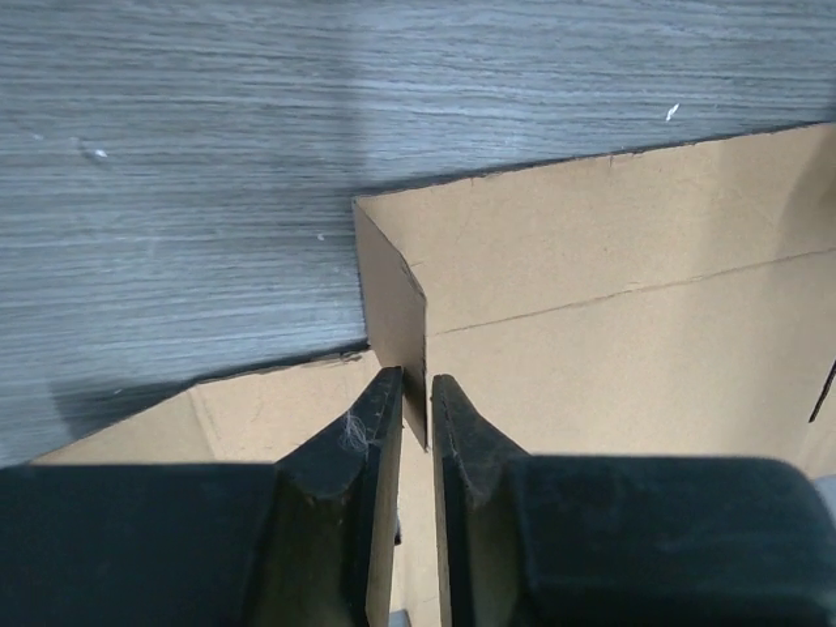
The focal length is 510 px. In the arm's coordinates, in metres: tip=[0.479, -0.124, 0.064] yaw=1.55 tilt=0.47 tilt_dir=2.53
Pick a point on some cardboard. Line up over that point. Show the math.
Cardboard: at (619, 303)
Where the gripper would land: (406, 364)
Error right in the image ≈ 0.104 m
Error up in the image ≈ -0.013 m, ignoring height (the point only appears above the landing spot because of the viewpoint)
Image right, in the arm's axes = (cos(yaw), sin(yaw)) = (cos(1.55), sin(1.55)) = (0.021, 1.000)
Image up, in the arm's axes = (-sin(yaw), cos(yaw)) = (-1.000, 0.021)
Move = error right × image right + error up × image up = 0.104 × (0.021, 1.000) + (-0.013) × (-1.000, 0.021) = (0.015, 0.104) m
New position = tip + move = (0.479, -0.124) + (0.015, 0.104) = (0.494, -0.020) m
Distance to move = √(0.015² + 0.104²) = 0.105 m
Already lined up (within 0.02 m)? 0.105 ≥ 0.02, so no
